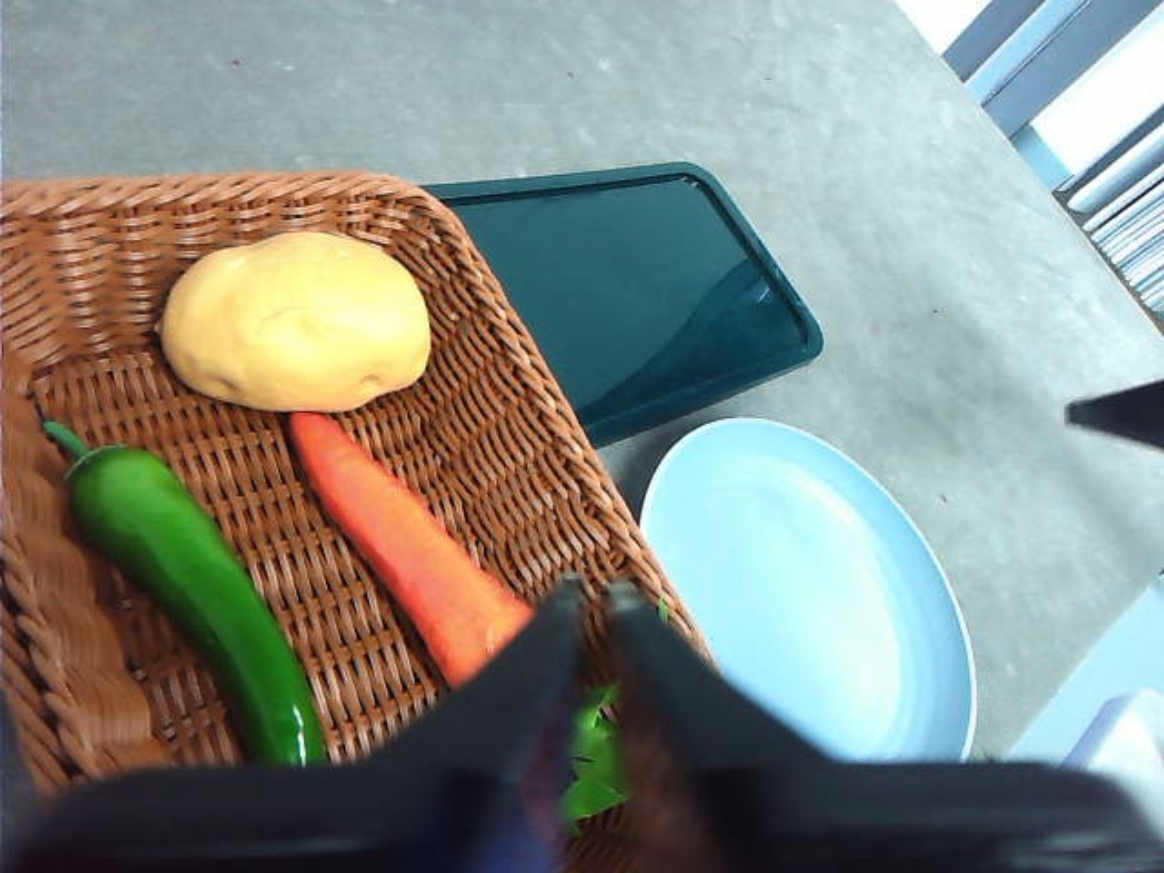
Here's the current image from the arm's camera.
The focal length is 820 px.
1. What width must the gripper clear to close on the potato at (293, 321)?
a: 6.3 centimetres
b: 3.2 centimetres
a
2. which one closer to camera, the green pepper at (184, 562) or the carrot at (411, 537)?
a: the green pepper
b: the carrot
a
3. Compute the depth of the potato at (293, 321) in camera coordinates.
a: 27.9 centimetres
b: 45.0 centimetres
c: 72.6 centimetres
a
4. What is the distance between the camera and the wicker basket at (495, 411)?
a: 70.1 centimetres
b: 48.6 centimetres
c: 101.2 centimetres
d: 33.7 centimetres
d
